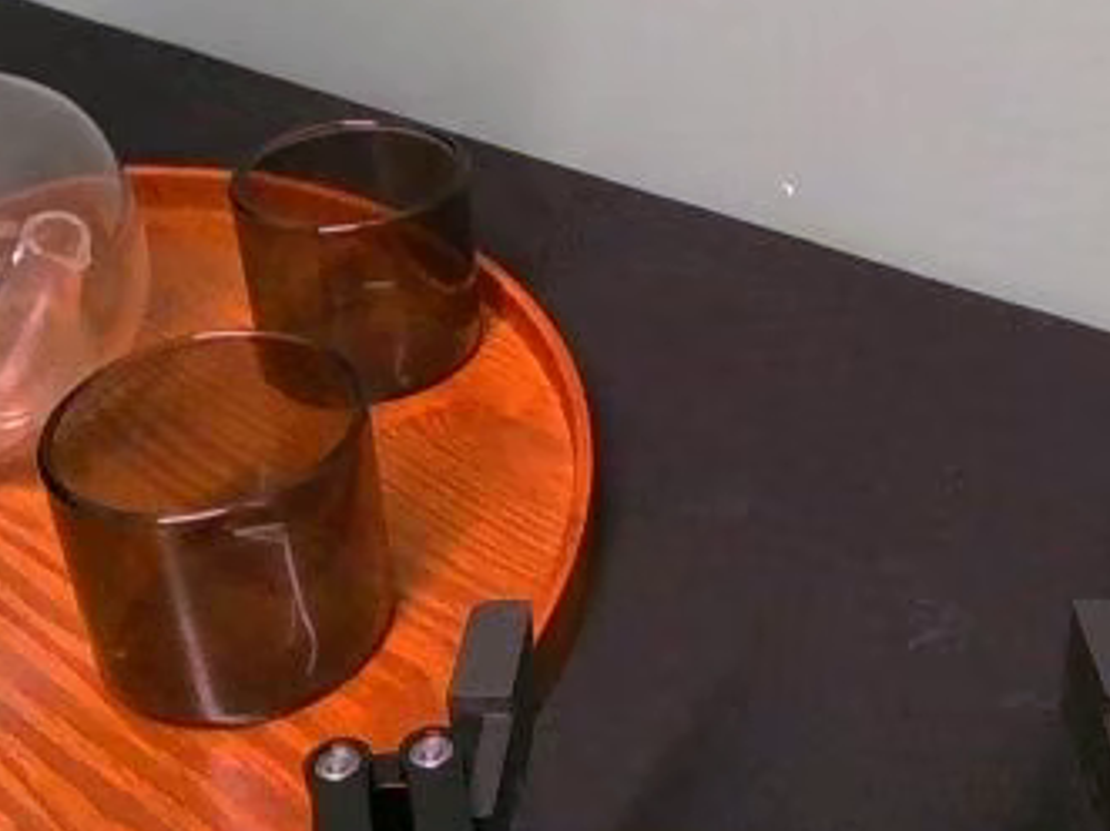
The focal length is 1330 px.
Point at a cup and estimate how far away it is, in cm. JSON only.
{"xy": [229, 510], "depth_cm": 25.1}
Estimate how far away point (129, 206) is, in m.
0.37
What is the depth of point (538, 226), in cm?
49.0
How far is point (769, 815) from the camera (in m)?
0.27
